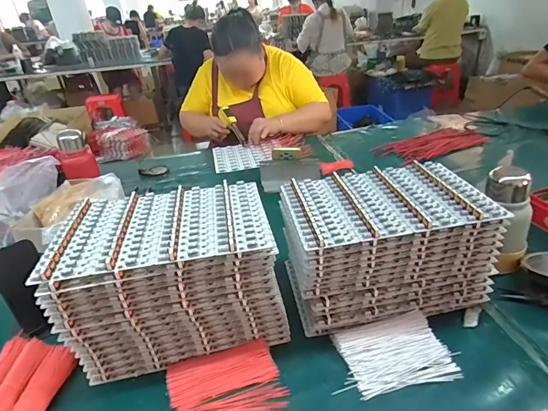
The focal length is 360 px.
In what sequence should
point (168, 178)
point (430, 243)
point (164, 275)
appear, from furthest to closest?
point (168, 178) > point (430, 243) > point (164, 275)

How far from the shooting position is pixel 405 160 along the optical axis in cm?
106.6

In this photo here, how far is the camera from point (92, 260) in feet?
1.505

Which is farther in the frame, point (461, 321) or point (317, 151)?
point (317, 151)

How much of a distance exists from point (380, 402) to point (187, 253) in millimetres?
318

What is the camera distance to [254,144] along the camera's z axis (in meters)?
1.226

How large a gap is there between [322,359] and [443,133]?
0.958 meters

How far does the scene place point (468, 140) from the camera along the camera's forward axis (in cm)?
116.4

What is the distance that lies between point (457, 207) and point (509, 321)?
0.695 ft

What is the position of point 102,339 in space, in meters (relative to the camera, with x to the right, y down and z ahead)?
(-0.236, 0.184, 0.494)

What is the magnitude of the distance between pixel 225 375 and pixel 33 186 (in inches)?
26.33

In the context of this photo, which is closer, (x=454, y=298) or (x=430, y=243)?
(x=430, y=243)

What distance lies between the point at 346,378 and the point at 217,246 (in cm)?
25.8

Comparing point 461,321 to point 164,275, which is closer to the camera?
point 164,275

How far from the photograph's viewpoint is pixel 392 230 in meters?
0.490

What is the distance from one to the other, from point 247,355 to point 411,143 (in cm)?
88.2

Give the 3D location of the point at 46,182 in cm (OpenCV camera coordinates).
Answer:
(-55.6, -5.6, 87.9)

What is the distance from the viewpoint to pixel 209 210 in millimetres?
549

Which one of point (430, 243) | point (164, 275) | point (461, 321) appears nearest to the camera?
point (164, 275)

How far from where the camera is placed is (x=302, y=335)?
0.579 m

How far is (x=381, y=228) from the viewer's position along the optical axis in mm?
496

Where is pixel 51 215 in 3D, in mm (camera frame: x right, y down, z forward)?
(-506, 22, 818)

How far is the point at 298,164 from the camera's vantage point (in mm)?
953
